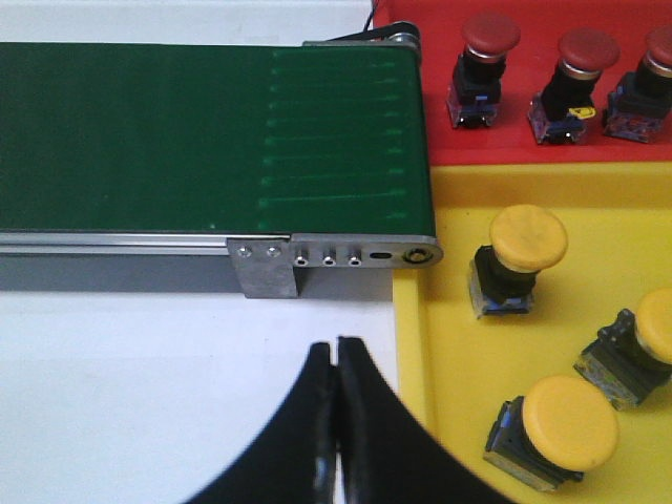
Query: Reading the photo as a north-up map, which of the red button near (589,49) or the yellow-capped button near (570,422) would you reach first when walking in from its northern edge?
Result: The red button
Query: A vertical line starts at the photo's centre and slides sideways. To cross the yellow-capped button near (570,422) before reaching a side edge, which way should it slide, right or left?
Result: Right
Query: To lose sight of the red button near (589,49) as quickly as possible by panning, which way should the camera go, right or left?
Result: Left
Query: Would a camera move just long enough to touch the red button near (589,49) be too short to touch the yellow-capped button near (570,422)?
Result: No
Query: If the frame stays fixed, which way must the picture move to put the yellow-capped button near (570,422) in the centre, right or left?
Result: Left
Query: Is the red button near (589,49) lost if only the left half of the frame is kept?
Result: Yes
